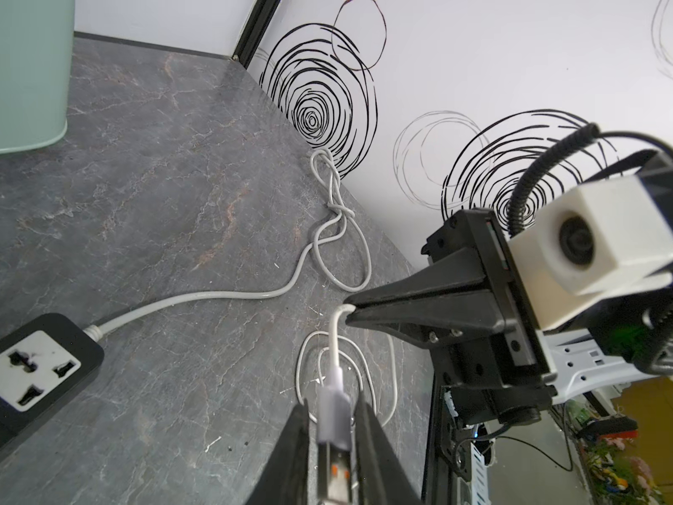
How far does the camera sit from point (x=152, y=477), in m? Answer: around 0.199 meters
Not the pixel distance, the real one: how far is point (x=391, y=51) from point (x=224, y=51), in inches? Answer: around 14.4 inches
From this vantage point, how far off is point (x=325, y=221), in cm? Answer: around 53.0 centimeters
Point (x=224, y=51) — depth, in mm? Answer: around 628 millimeters
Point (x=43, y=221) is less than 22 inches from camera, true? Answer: yep
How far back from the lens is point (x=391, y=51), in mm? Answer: around 587 millimeters
